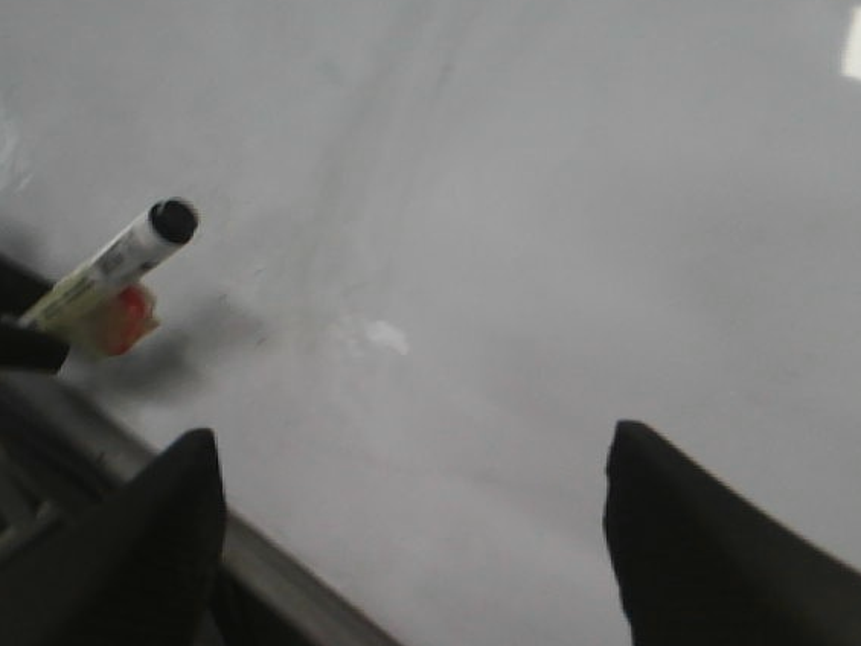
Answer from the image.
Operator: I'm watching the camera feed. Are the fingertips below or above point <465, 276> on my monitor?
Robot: In the photo, the fingertips are below point <465, 276>.
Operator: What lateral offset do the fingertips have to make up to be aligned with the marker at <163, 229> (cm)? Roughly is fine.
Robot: 8 cm to the left or so.
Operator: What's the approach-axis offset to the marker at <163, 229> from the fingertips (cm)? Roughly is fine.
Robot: About 15 cm, forward only.
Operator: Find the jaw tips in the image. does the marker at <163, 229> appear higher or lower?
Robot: The marker at <163, 229> is higher in the image.
